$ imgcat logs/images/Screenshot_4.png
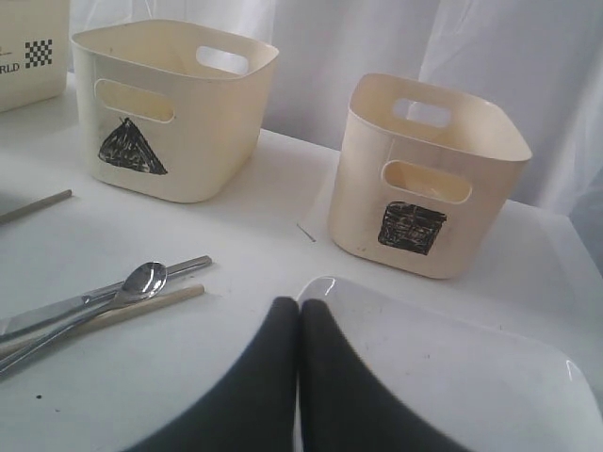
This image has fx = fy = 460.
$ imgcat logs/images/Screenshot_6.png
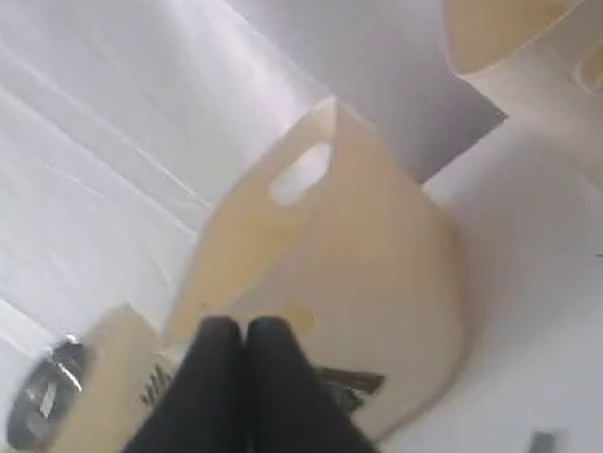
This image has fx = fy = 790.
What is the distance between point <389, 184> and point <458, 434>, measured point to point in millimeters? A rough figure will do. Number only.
186
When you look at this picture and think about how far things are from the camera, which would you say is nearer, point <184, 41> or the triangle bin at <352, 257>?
triangle bin at <352, 257>
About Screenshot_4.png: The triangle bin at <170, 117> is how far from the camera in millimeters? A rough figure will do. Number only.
476
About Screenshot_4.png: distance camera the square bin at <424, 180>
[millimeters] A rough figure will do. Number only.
447
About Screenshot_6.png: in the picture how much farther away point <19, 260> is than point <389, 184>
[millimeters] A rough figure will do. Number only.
305
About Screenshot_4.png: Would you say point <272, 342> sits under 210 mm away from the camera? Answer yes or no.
yes
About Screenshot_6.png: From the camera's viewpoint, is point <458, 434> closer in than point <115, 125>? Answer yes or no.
yes
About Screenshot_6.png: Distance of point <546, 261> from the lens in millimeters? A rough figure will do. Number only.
573
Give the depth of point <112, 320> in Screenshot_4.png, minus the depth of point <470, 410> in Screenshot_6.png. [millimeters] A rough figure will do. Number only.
-157
